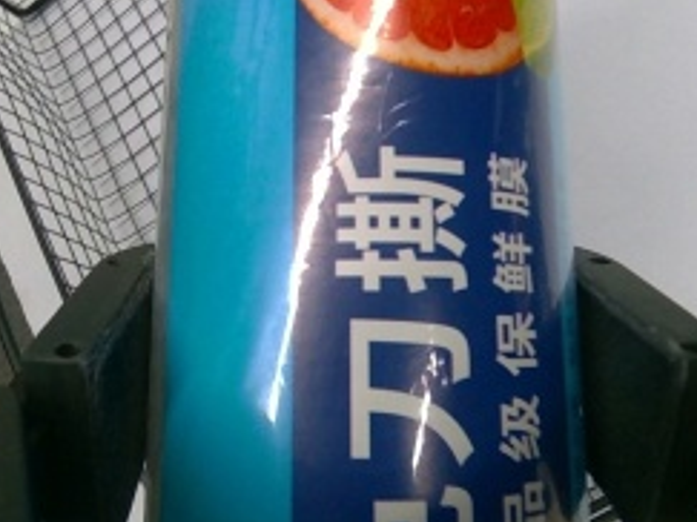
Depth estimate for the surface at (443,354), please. Approx. 0.064 m
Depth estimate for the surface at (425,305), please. Approx. 0.064 m
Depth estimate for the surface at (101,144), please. Approx. 0.317 m
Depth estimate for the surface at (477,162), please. Approx. 0.068 m
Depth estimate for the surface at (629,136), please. Approx. 0.258 m
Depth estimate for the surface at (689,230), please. Approx. 0.248 m
